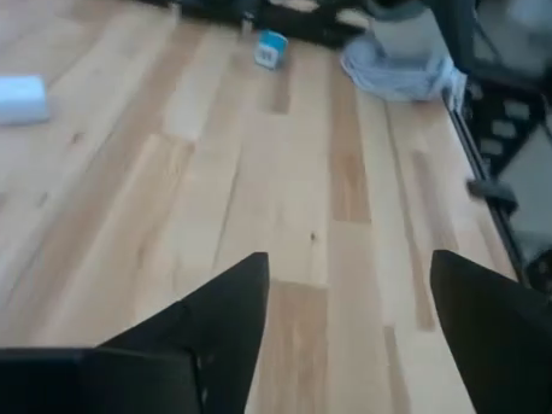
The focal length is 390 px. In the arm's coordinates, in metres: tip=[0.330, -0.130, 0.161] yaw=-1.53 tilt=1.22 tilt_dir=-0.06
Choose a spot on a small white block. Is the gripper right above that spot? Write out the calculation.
Small white block: pixel (12, 94)
Where the gripper would land: below the picture
Offset right in the picture: about -0.250 m
Offset up in the picture: about 0.244 m
Picture right, in the arm's axes = (cos(yaw), sin(yaw)) = (cos(-1.53), sin(-1.53)) = (0.041, -0.999)
Picture up, in the arm's axes = (-sin(yaw), cos(yaw)) = (0.999, 0.041)
Move = offset right * picture right + offset up * picture up = -0.250 * (0.041, -0.999) + 0.244 * (0.999, 0.041) = (0.234, 0.260) m
Goal = tip + move = (0.330, -0.130) + (0.234, 0.260) = (0.564, 0.130) m
Length of the move = sqrt(0.234^2 + 0.260^2) = 0.350 m
Lined up (within 0.02 m)? 0.350 >= 0.02, so no
